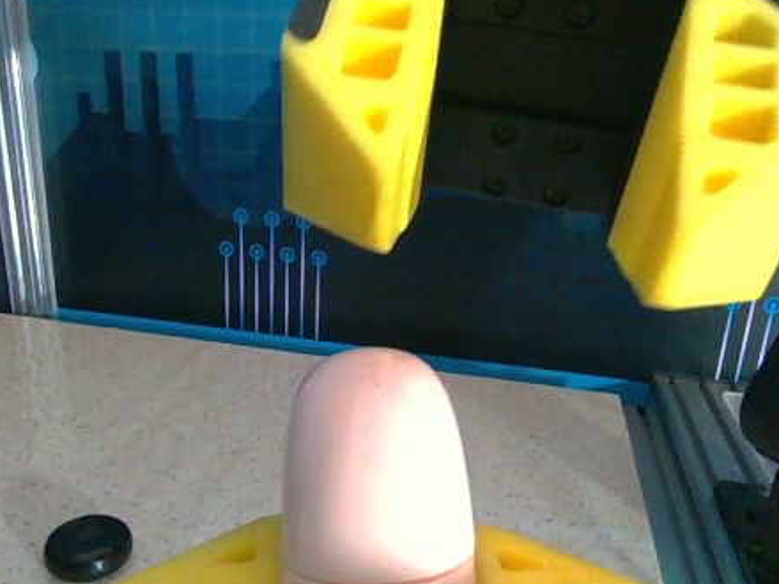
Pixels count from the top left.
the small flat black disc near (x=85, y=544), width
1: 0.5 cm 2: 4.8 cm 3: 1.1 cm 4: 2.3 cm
2: 4.8 cm
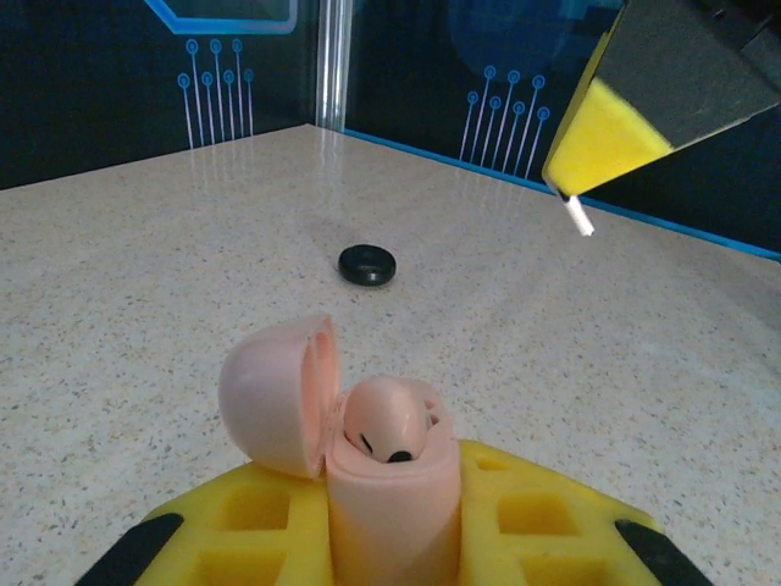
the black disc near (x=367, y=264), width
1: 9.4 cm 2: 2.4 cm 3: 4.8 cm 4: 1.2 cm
3: 4.8 cm
